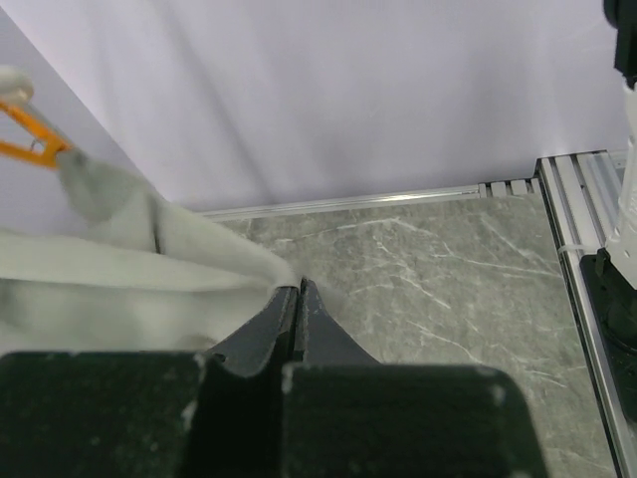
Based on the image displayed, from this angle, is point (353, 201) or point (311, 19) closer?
point (311, 19)

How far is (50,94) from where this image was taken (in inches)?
23.74

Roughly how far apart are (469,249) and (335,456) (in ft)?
1.870

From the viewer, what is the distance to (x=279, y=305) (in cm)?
11.2

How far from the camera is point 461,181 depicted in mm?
671

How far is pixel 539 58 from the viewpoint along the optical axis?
49.4 centimetres

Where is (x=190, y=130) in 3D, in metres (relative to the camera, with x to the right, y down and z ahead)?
(-0.218, -0.190, 0.668)

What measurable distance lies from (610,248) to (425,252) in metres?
0.261

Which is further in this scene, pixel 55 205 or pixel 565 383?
pixel 55 205

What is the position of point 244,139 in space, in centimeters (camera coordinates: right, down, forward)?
(-12.5, -17.4, 66.8)

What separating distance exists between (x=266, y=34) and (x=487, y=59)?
0.294 meters

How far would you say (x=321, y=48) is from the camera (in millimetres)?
523

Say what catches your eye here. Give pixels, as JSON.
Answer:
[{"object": "orange clip", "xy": [48, 148]}, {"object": "grey underwear", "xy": [120, 270]}]

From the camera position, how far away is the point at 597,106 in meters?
0.533

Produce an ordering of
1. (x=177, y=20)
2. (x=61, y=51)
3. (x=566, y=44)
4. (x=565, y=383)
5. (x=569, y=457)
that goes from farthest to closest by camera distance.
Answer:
(x=61, y=51), (x=177, y=20), (x=566, y=44), (x=565, y=383), (x=569, y=457)

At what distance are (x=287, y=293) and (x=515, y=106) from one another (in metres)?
0.555

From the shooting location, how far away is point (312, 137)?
645 millimetres

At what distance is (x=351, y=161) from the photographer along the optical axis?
673mm
